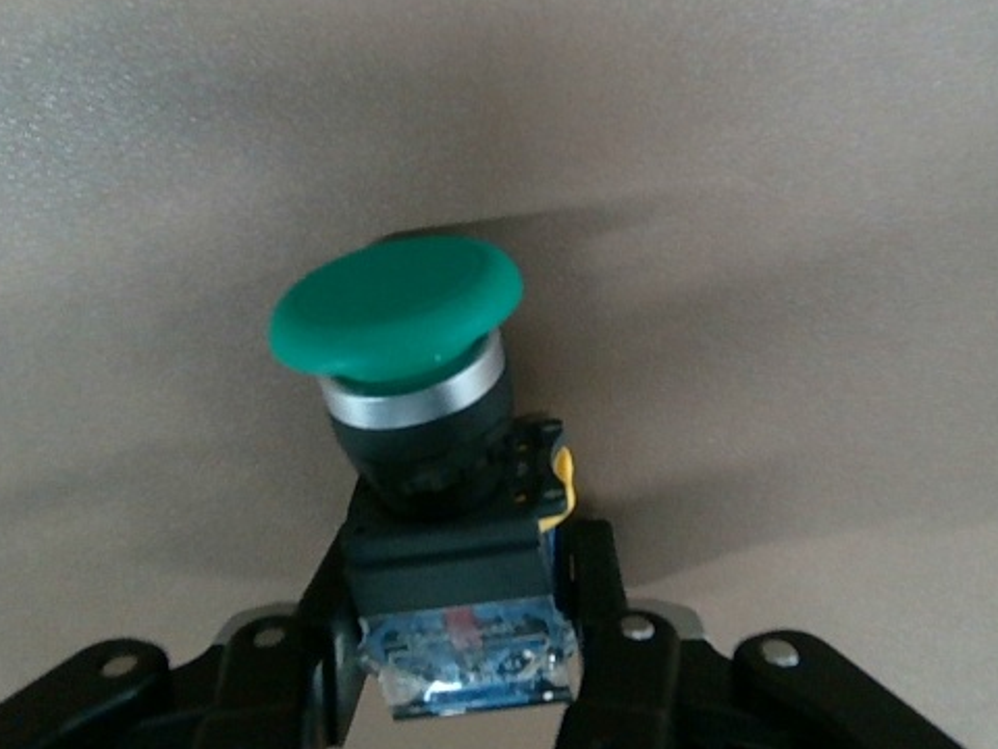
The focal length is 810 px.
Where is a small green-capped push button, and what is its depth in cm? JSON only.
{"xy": [389, 317], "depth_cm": 11.7}
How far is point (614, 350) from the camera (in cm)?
14.6
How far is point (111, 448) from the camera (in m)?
0.159
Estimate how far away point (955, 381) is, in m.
0.144
